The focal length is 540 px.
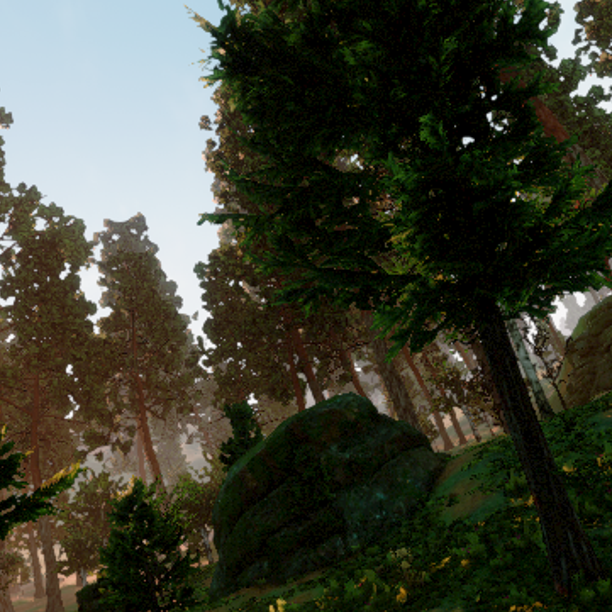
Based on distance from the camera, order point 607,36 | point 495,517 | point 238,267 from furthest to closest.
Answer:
point 607,36 > point 238,267 > point 495,517

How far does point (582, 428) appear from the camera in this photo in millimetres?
14721

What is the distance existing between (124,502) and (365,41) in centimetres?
931

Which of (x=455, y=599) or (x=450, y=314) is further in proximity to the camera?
(x=455, y=599)

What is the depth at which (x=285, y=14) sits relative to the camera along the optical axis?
3856 cm

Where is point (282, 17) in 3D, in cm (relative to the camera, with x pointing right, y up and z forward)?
(-147, 2057, 4002)

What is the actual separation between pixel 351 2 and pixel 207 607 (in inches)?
651

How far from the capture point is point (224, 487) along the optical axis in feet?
61.2

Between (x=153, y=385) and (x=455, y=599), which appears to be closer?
(x=455, y=599)

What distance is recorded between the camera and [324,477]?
1724cm

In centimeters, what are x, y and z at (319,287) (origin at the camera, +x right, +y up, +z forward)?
(30, 33, 1031)

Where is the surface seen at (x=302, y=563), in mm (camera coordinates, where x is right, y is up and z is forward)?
(-39, -7971, 16550)

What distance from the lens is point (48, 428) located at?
5732 centimetres

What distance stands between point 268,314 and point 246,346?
6.58 meters

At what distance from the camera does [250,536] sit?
17548 millimetres

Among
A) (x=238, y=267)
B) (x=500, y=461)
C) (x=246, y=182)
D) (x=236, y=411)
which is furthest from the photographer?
(x=238, y=267)

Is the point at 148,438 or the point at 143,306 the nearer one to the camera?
the point at 148,438

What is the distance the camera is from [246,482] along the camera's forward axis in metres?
18.2

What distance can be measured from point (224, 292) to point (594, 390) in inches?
1255

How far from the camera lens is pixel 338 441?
59.4 ft

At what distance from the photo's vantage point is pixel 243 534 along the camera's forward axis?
58.5ft

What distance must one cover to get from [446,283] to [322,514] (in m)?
13.4

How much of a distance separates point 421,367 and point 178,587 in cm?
5542
